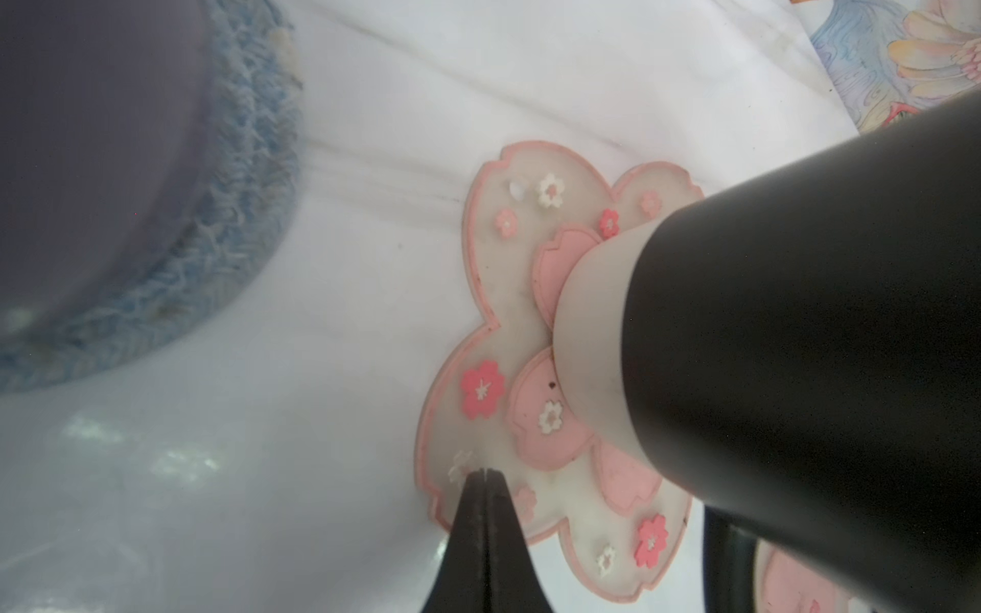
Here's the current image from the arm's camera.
Projected onto the approach axis, the distance from the fingertips to the grey-blue knitted coaster near (230, 241) comes to 1.0 centimeters.
To center the grey-blue knitted coaster near (230, 241) on the tool axis, the gripper moves 5.6 centimeters to the left and 6.5 centimeters up.
The gripper-frame move from the fingertips to the outer pink flower coaster near (498, 420) is 0.4 centimeters to the right, 1.2 centimeters up and 1.3 centimeters forward.
